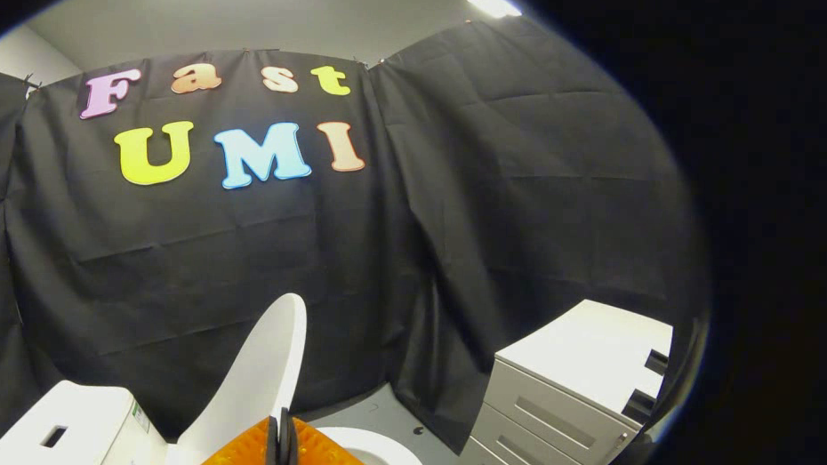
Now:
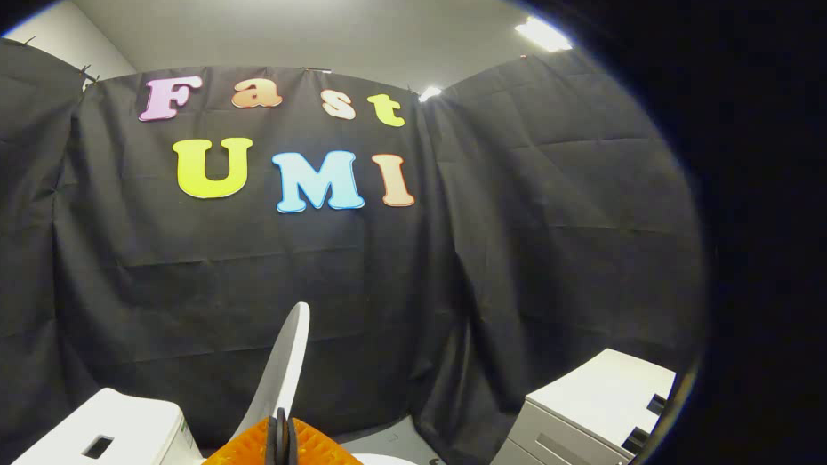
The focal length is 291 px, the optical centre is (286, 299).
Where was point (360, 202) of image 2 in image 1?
[307, 170]
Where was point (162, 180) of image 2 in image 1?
[106, 172]
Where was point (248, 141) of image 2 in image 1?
[189, 124]
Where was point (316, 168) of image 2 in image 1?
[259, 142]
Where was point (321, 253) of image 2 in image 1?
[271, 226]
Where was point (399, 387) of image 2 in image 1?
[372, 353]
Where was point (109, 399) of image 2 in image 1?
[65, 391]
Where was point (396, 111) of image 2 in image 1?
[340, 81]
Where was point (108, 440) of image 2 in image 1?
[62, 429]
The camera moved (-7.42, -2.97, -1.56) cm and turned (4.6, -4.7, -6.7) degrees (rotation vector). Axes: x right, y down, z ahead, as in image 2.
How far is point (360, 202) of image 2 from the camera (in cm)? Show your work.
In image 1: (307, 170)
Lens distortion: too large to triangulate
Estimated depth ≈ 119.0 cm
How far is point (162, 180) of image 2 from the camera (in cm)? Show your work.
In image 1: (106, 172)
Lens distortion: too large to triangulate
Estimated depth ≈ 100.5 cm
